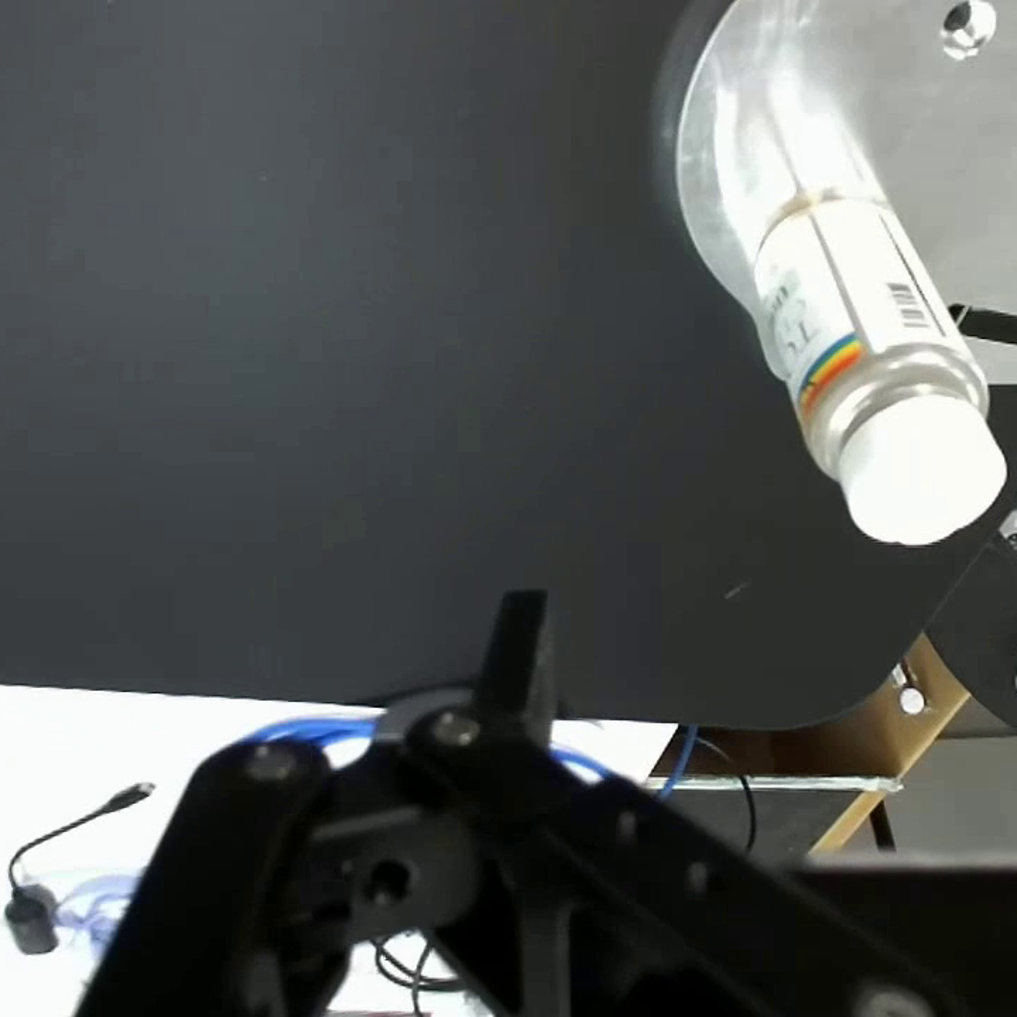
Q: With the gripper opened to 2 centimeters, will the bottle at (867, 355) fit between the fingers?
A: No.
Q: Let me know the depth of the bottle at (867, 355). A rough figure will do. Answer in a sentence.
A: The distance from the camera to the bottle at (867, 355) is 11 inches.
